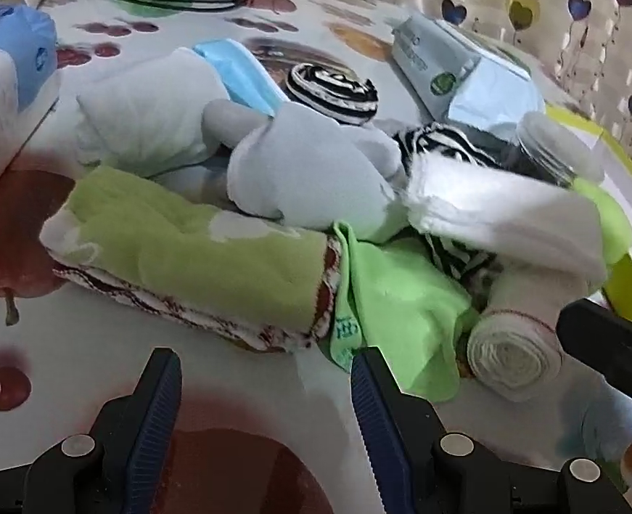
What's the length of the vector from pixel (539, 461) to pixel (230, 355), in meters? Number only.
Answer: 0.147
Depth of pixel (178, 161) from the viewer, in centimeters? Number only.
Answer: 20.4
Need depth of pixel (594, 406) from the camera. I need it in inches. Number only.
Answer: 7.9
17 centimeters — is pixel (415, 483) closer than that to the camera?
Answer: yes
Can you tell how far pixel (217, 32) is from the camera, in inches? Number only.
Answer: 13.5
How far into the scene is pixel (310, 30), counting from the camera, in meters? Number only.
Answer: 0.402
